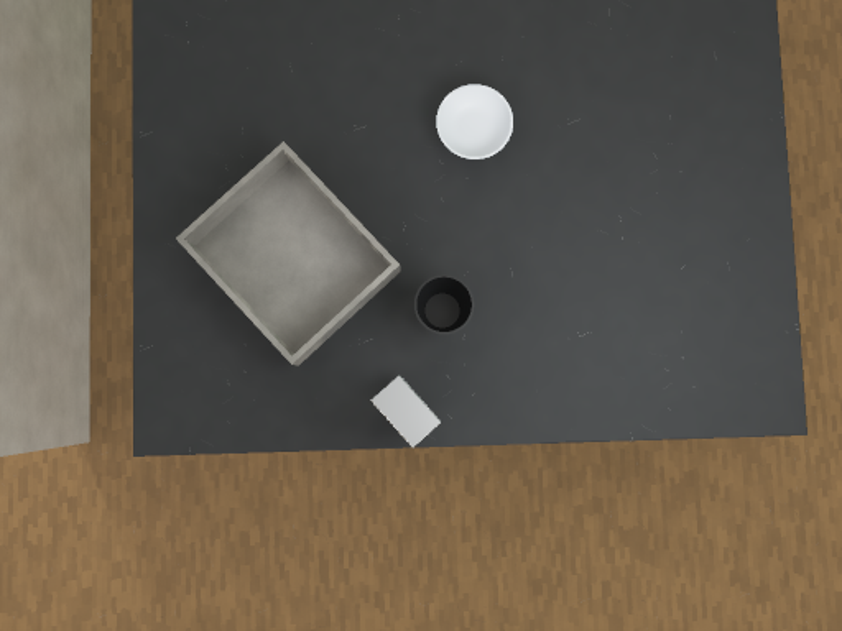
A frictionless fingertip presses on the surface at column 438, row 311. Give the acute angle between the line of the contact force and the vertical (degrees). ~1 deg.
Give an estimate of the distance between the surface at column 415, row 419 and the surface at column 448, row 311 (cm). ~21.4 centimetres.
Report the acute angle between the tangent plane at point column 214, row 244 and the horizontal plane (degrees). ~1 deg.
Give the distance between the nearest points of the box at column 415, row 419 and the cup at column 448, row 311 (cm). ~6.6 centimetres.
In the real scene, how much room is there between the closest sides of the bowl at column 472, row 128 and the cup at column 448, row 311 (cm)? ~17.1 centimetres.
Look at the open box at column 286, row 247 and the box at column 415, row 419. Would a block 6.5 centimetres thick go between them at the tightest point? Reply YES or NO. YES.
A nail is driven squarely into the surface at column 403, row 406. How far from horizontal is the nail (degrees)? ~90 deg.
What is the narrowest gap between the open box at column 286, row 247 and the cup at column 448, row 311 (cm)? ~4.3 centimetres.
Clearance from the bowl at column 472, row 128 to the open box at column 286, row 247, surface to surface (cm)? ~15.5 centimetres.
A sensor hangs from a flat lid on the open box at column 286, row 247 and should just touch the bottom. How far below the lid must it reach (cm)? ~5.2 centimetres.
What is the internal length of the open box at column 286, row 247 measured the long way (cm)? ~20.5 centimetres.
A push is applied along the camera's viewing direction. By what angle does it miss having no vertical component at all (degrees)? ~85 deg.
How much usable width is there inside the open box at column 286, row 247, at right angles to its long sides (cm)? ~17.1 centimetres.
